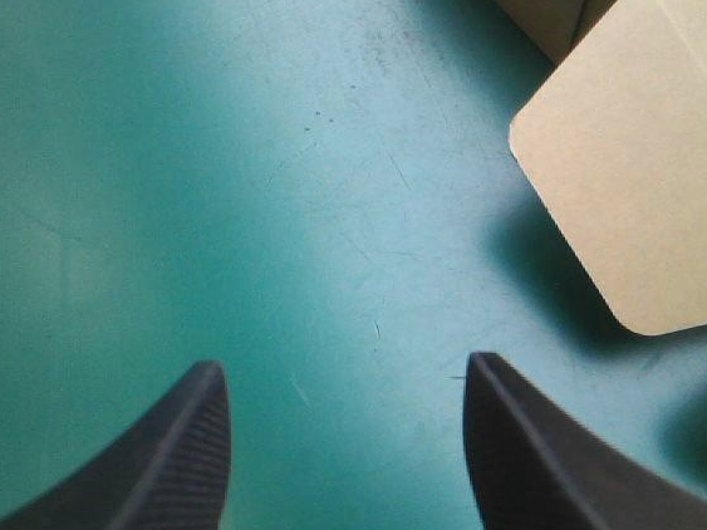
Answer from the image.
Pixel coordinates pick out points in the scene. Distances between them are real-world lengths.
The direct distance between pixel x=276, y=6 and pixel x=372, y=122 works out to 11.7 centimetres.
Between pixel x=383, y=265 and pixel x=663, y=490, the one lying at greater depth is pixel x=383, y=265.
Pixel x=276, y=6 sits 42.6 centimetres from the camera.
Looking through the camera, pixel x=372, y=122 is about 38.8 centimetres away.
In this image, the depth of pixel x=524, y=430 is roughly 8.9 centimetres.
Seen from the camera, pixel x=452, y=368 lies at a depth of 33.5 centimetres.
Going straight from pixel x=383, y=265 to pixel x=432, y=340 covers 5.1 centimetres.
